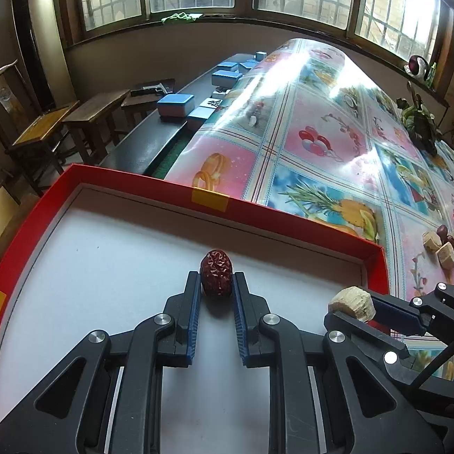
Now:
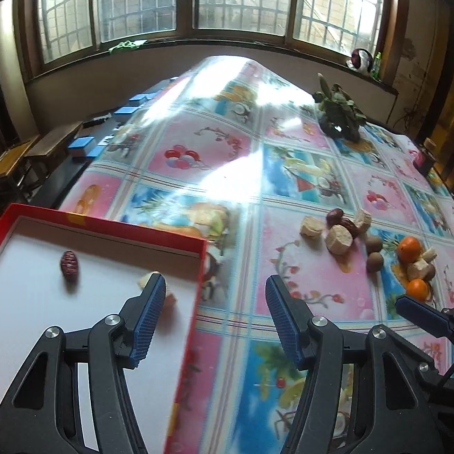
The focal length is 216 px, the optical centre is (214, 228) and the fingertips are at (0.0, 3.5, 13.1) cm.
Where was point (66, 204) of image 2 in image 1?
[177, 175]
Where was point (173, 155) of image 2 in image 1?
[307, 137]
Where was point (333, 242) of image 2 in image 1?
[446, 258]
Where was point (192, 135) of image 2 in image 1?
[319, 119]
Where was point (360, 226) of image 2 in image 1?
out of view
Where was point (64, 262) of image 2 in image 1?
[213, 267]
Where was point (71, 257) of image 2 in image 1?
[227, 260]
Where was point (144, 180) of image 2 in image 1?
[283, 161]
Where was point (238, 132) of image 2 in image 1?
[354, 126]
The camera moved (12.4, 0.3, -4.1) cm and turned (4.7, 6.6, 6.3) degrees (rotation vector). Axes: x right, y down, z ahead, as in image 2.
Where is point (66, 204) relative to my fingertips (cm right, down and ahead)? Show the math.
Match in image 1: (177, 175)
Lens distortion: too large to triangulate
Depth ≈ 21.8 cm
Right of the camera ≈ -18.2 cm
Down from the camera ≈ -2.9 cm
From the fingertips = (right, down, depth) - fingertips = (-18.2, -2.9, 21.8) - (0.0, 3.5, 13.1) = (-18.2, -6.4, 8.7) cm
Between the fingers? no
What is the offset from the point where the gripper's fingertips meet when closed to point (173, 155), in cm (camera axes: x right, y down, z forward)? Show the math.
Match in image 1: (307, 137)
Lens distortion: too large to triangulate
Depth ≈ 27.3 cm
Right of the camera ≈ -5.5 cm
Down from the camera ≈ -9.7 cm
From the fingertips = (right, down, depth) - fingertips = (-5.5, -9.7, 27.3) - (0.0, 3.5, 13.1) = (-5.5, -13.2, 14.2) cm
Between the fingers? no
